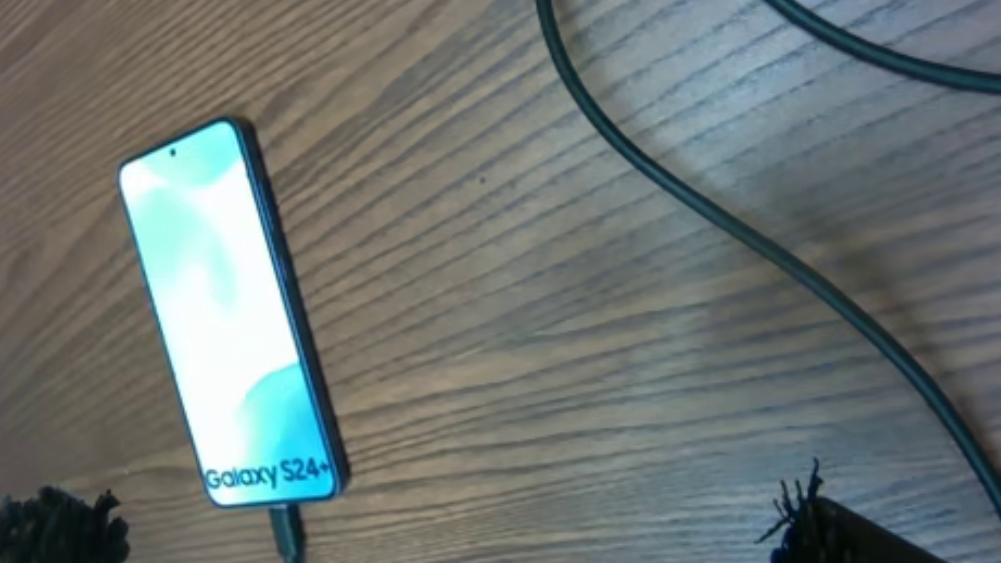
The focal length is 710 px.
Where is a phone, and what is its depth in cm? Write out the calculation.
Location: (196, 188)
Endpoints: (180, 134), (281, 501)
Span in pixels = sqrt((281 - 180)^2 + (501 - 134)^2) = 381 px
Physical span: about 15.8 cm
Depth = focal length * physical span / span in pixels = 710 * 15.8 / 381 = 29.4 cm
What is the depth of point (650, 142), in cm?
21.9
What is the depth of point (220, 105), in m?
0.290
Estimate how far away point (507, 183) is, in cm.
24.1
